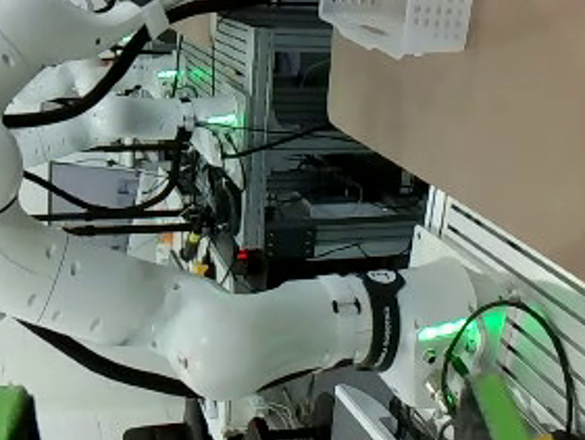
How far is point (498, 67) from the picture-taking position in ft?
2.162

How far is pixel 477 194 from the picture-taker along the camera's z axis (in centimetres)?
70.6

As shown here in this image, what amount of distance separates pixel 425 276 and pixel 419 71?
0.271 metres

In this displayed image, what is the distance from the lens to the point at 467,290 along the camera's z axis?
93.2 cm

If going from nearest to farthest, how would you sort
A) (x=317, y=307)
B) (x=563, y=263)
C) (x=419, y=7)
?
1. (x=563, y=263)
2. (x=419, y=7)
3. (x=317, y=307)

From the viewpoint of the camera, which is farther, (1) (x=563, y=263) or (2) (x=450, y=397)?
(2) (x=450, y=397)

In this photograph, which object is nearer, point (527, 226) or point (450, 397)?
point (527, 226)

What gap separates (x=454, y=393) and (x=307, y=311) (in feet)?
0.739

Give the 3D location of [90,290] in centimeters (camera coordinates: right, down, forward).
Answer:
(-20.6, 7.3, 75.3)

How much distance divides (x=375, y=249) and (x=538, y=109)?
71.37 inches

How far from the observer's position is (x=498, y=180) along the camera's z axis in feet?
2.200

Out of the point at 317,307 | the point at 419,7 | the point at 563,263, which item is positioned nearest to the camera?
the point at 563,263

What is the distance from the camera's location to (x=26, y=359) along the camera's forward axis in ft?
13.768

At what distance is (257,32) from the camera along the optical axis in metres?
1.911

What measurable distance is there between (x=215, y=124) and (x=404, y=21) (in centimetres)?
130.9

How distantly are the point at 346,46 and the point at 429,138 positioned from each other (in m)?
0.246

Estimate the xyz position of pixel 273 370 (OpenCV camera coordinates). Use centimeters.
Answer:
(-1.9, 16.8, 83.5)

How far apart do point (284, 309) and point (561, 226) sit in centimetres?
36.2

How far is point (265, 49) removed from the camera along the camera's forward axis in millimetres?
1922

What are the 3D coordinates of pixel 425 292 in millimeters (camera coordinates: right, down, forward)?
(165, 90, 921)

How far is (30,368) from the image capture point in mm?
4116

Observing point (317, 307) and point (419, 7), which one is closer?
point (419, 7)

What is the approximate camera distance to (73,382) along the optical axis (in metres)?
4.059
